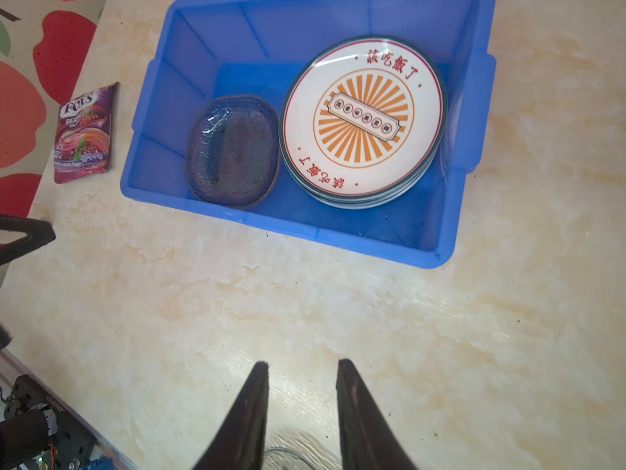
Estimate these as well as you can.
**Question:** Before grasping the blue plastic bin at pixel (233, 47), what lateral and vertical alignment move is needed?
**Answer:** Left: 93 millimeters / up: 130 millimeters

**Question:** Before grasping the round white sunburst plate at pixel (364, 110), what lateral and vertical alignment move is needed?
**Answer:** Right: 75 millimeters / up: 62 millimeters

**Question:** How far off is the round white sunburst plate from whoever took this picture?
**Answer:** 298 millimeters

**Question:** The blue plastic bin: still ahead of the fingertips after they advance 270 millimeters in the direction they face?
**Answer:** Yes

